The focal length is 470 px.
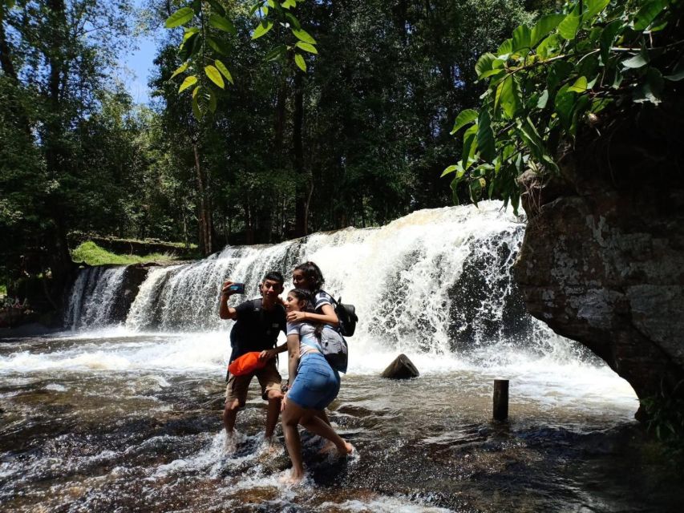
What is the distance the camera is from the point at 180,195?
28250mm

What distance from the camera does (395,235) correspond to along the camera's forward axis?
12164 millimetres

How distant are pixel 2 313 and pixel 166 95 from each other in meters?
11.1

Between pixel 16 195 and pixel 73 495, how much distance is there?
17245 millimetres

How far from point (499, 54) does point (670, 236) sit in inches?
78.5

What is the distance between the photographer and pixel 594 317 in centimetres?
370

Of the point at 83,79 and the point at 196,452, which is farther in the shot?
the point at 83,79

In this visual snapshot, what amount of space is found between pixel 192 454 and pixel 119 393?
3144 millimetres

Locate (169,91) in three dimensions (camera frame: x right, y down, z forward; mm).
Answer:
(-7463, -7133, 20344)

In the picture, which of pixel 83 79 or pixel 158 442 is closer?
pixel 158 442

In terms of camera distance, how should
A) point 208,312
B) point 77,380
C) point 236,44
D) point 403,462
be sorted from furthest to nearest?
1. point 236,44
2. point 208,312
3. point 77,380
4. point 403,462

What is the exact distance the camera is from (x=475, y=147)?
8.59 ft

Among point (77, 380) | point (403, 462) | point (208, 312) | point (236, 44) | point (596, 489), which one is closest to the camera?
point (596, 489)

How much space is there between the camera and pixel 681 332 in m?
3.18

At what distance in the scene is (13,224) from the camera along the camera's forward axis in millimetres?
17828

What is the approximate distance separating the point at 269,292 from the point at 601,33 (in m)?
2.94

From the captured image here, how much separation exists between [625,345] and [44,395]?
23.2 ft

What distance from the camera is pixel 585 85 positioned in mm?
2205

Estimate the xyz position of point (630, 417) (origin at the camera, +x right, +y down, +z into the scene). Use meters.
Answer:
(2.98, 1.66, 4.86)

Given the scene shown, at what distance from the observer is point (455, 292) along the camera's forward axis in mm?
10164

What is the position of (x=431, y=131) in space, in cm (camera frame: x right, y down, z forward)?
(450, -629, 2356)

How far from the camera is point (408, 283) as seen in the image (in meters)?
10.7

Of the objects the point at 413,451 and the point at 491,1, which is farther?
the point at 491,1
